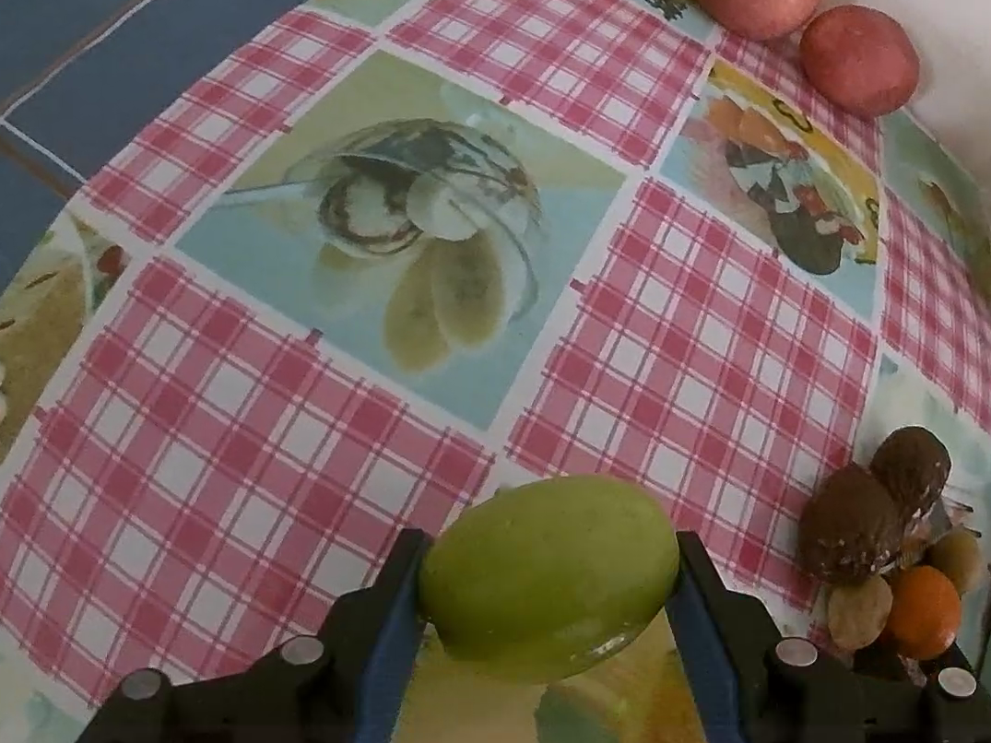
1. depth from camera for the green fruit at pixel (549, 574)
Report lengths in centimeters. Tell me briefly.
9.2cm.
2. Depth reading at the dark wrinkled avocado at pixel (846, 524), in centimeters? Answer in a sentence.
The dark wrinkled avocado at pixel (846, 524) sits about 15.2cm away.
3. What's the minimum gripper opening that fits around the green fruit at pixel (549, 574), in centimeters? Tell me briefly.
Around 4.8cm, I'd say.
